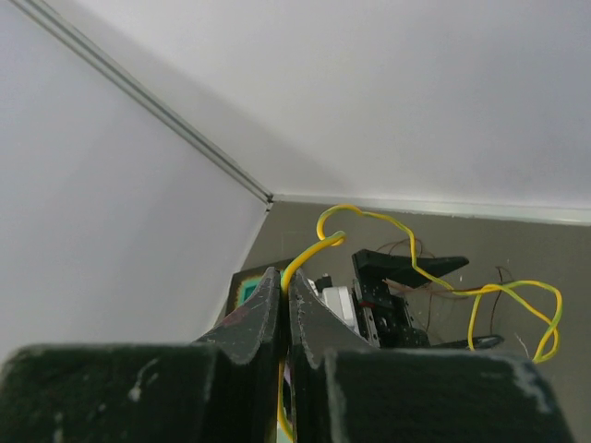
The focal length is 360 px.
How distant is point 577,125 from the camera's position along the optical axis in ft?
1.44

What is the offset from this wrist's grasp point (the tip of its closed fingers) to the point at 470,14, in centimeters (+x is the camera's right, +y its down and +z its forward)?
(18.6, -23.9, 22.3)

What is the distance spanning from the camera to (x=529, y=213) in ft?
1.96

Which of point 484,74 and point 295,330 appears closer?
point 295,330

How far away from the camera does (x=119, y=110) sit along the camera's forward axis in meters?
0.79

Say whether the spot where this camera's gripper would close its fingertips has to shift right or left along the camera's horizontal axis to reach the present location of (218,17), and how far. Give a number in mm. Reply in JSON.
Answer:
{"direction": "left", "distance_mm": 109}

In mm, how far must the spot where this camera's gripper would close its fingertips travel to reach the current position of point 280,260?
764

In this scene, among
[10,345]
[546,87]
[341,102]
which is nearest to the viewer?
[546,87]

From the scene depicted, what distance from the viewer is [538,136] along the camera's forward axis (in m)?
0.48

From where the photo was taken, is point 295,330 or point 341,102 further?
point 341,102

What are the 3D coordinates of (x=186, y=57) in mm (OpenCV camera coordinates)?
(-198, -303, 651)

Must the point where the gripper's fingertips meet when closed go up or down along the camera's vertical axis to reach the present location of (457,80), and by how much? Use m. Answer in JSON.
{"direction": "up", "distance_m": 0.202}

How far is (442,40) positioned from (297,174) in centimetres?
52.5

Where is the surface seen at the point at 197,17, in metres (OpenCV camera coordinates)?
(-0.149, -0.315, 0.544)

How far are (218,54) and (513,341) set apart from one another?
643 millimetres

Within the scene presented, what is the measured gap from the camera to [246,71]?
615 millimetres

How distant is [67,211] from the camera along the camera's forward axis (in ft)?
2.45

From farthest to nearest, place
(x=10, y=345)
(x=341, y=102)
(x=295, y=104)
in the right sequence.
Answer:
(x=10, y=345) → (x=295, y=104) → (x=341, y=102)

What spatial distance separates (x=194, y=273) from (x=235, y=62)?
1.884 ft

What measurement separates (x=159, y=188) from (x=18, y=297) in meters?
0.36

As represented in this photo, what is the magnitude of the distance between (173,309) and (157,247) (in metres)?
0.17

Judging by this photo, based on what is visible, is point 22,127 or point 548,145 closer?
point 548,145

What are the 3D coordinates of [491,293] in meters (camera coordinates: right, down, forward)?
(0.311, 0.110, 0.569)

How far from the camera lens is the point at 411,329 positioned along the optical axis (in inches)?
15.67

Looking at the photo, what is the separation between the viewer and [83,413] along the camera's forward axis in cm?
3.1

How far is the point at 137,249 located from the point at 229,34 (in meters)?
0.54

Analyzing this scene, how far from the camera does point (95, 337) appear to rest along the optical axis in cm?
81.2
